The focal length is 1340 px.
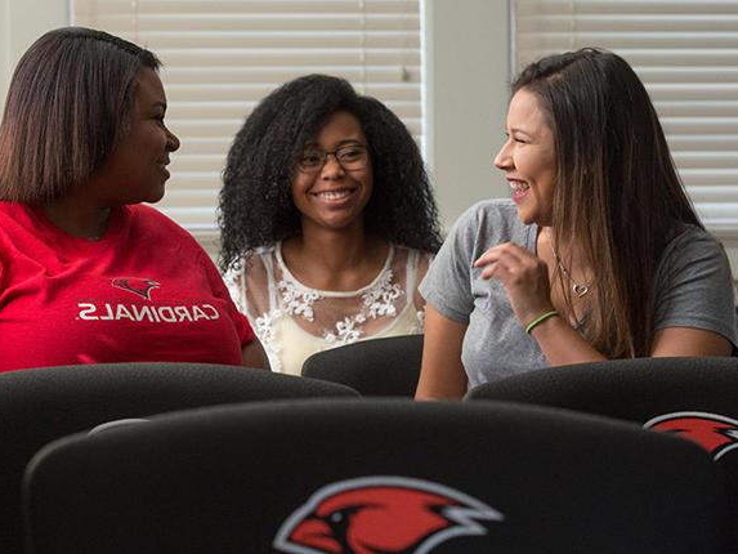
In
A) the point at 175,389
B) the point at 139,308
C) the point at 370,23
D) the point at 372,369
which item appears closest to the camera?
the point at 175,389

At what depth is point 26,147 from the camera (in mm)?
2293

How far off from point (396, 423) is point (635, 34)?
3917mm

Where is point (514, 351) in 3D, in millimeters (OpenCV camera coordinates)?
(269, 137, 2489)

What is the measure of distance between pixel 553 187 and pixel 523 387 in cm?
106

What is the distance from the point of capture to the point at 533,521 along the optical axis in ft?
3.26

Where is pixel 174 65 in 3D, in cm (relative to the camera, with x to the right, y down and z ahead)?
(-64, -70, 439)

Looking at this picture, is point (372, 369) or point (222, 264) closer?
point (372, 369)

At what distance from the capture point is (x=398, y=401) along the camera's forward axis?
0.98 m

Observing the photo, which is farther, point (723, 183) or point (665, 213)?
point (723, 183)

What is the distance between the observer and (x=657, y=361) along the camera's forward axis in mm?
1483

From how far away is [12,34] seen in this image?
13.9 feet

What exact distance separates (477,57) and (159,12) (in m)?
1.06

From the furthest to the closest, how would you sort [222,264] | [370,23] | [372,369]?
[370,23], [222,264], [372,369]

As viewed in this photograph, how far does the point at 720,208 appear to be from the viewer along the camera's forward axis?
4.70 m

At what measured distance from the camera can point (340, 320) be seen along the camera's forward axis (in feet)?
11.6

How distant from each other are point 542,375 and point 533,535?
0.46 m

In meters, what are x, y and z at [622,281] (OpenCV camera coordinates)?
(0.45, 0.01, 2.40)

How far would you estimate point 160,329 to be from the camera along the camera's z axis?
2222 mm

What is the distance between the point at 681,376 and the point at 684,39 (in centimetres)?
341

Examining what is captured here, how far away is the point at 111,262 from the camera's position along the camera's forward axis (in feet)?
7.52

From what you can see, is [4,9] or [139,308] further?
[4,9]

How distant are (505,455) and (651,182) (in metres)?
1.53
